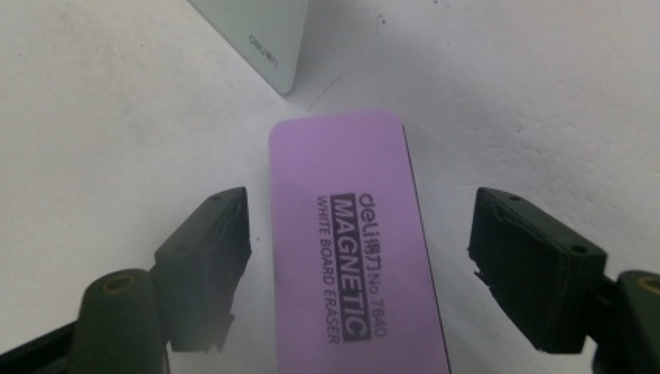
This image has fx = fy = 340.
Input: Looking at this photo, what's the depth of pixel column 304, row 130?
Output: ~0.129 meters
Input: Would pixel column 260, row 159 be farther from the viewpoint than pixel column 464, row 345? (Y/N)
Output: Y
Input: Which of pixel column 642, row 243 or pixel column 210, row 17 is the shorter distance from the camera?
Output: pixel column 642, row 243
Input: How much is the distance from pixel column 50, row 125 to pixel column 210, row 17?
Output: ~0.097 meters
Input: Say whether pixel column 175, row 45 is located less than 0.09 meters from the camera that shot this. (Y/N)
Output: N
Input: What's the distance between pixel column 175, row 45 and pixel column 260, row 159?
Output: ~0.084 meters
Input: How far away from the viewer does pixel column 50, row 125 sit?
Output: ~0.166 meters
